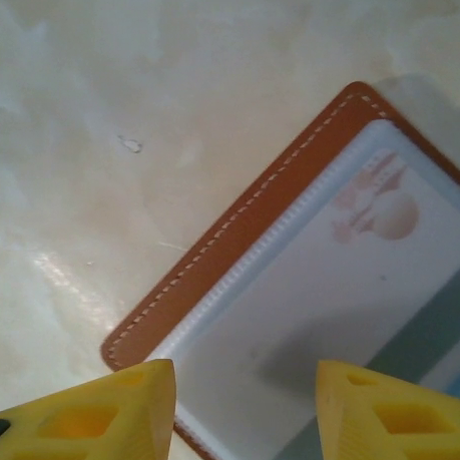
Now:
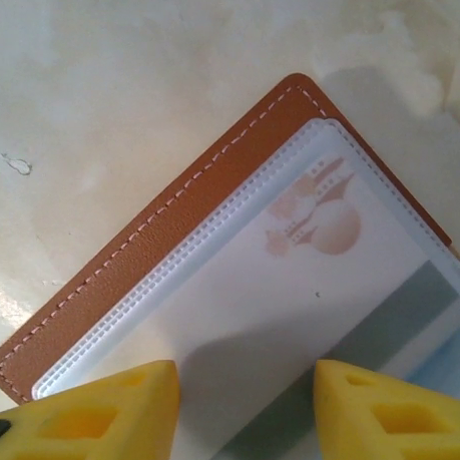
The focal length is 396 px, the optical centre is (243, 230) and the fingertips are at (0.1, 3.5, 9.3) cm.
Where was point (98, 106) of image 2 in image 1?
[197, 94]
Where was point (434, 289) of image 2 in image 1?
out of view
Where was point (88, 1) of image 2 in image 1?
[189, 0]
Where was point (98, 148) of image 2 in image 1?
[197, 129]
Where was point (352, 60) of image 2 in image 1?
[425, 42]
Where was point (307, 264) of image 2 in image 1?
[370, 249]
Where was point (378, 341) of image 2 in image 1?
[443, 321]
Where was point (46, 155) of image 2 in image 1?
[153, 136]
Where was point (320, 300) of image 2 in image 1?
[385, 283]
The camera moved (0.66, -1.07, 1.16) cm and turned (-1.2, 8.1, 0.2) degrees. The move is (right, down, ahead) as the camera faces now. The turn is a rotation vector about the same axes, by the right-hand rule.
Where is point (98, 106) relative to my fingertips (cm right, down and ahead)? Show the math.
In image 1: (197, 94)
Lens distortion: small
Corrected for the turn = (197, 94) rotated by (1.2, -8.1, -0.2) degrees = (138, 81)
Disparity in x = 138 - 98 = 40 px
Pixels from centre = 138 - 243 = -105 px
Depth = (focal length × move right - pixels from centre × move ahead) / disparity = (396 × 0.66 - (-105) × 1.16) / 40 = (261.36 - (-121.8)) / 40 = 383.16 / 40 = 9.6 cm
Right of the camera = (x - centre x) × depth / focal length = (98 - 243) × 9.6 / 396 = -3.5 cm
Down from the camera = (y - centre y) × depth / focal length = (106 - 230) × 9.6 / 396 = -3.0 cm
From the fingertips = (right, down, depth) - fingertips = (-3.5, -3.0, 9.6) - (0.1, 3.5, 9.3) = (-3.6, -6.5, 0.3) cm
Between the fingers? no
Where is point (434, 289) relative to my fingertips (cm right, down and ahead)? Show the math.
In image 1: out of view, so can't triangulate
Estimated depth ≈ 9.6 cm
Right of the camera = (x - centre x) × depth / focal length = (434 - 243) × 9.6 / 396 = 4.6 cm
Down from the camera = (y - centre y) × depth / focal length = (289 - 230) × 9.6 / 396 = 1.4 cm
From the fingertips = (right, down, depth) - fingertips = (4.6, 1.4, 9.6) - (0.1, 3.5, 9.3) = (4.5, -2.1, 0.3) cm
Between the fingers? maybe
